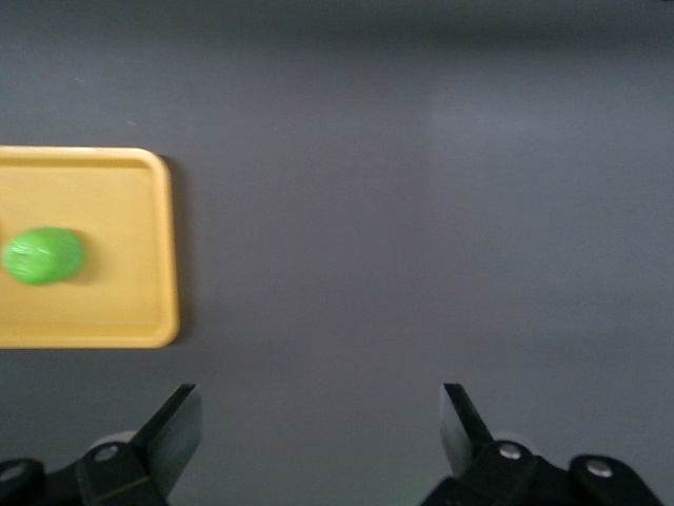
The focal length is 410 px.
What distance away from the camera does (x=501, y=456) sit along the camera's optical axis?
0.103 meters

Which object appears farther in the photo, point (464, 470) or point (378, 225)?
point (378, 225)

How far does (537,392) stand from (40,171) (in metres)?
0.776

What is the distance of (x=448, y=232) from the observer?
1.872 feet

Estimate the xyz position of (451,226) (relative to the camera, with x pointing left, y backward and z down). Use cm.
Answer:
(-15.6, -56.9, -4.0)

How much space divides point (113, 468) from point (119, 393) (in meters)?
0.585

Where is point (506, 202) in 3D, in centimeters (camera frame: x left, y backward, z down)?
(-23.2, -56.6, -7.2)

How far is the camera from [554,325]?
600mm

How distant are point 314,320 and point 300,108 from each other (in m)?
0.293

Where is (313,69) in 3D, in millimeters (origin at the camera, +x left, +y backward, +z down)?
(34, -528, -241)

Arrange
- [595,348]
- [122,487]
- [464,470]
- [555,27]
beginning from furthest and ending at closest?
[595,348] > [555,27] > [464,470] > [122,487]

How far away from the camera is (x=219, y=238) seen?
1.847 ft

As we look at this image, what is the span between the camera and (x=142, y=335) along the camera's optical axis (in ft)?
1.849

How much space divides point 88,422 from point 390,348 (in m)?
0.464

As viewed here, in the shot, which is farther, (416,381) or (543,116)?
(416,381)

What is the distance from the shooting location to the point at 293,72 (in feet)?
1.733

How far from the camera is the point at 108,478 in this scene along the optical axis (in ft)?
0.321

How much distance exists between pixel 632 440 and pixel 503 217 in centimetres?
42.1

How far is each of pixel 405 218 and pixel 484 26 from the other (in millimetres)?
268

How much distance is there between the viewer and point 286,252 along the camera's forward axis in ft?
1.867

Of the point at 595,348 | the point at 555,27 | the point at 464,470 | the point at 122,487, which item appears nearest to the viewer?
the point at 122,487

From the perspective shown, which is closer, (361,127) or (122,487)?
(122,487)

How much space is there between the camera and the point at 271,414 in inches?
24.06
